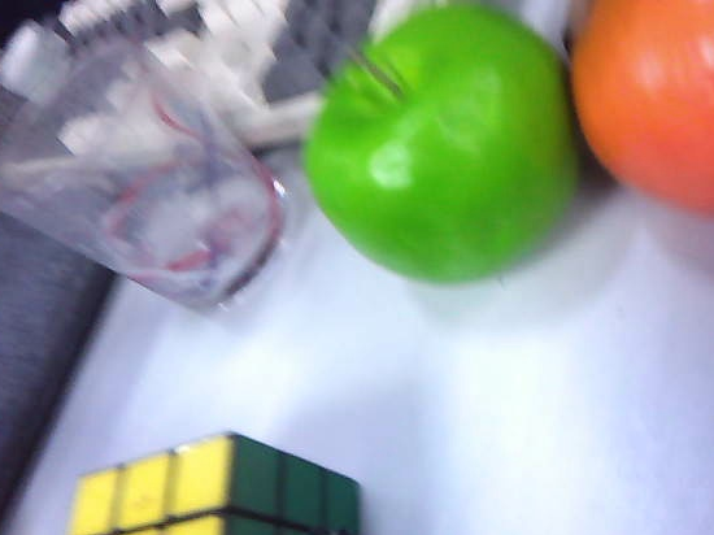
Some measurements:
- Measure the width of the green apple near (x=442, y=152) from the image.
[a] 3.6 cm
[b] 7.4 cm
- [b]
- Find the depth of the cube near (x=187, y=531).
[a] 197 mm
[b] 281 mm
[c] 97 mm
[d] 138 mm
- [d]
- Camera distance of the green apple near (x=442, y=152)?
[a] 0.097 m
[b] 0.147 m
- [b]
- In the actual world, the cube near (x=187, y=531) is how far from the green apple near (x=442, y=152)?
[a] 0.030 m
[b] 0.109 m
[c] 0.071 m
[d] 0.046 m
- [b]
